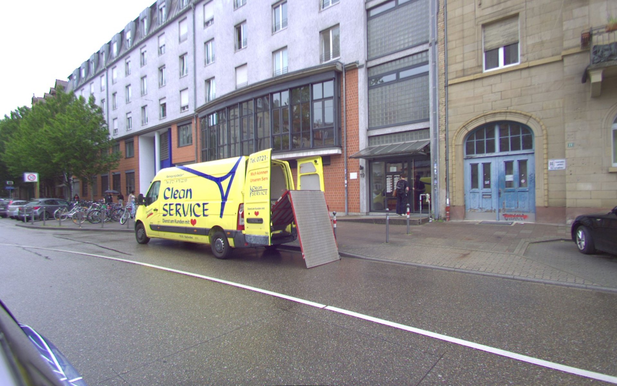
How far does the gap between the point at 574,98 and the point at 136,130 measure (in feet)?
109

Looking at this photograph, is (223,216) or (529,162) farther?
(529,162)

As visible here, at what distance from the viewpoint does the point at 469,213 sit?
1265 centimetres

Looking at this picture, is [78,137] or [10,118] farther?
[10,118]

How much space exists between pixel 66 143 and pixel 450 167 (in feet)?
98.3

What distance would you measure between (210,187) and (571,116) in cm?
1123

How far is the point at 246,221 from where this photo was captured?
7187mm

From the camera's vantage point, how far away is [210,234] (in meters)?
8.15

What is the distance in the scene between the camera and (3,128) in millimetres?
42684

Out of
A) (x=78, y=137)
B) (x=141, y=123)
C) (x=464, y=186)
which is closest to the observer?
(x=464, y=186)

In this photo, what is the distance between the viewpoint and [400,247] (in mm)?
8294

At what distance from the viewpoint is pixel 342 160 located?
53.0 ft

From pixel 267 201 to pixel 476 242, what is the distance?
588 centimetres

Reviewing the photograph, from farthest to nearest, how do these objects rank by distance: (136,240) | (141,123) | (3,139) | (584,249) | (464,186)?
1. (3,139)
2. (141,123)
3. (464,186)
4. (136,240)
5. (584,249)

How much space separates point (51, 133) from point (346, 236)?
31017 millimetres

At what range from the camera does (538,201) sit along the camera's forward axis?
11.0 m

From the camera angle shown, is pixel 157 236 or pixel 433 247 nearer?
pixel 433 247

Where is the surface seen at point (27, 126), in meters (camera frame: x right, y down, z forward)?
(-32.16, -7.35, 37.31)

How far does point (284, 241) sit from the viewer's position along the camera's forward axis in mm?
8186

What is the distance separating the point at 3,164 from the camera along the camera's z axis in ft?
142

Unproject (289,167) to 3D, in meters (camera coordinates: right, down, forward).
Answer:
(-0.38, -0.64, 8.69)

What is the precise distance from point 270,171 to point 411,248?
4204 mm

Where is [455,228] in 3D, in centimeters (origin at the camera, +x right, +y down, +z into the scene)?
(514, 119, 1081)
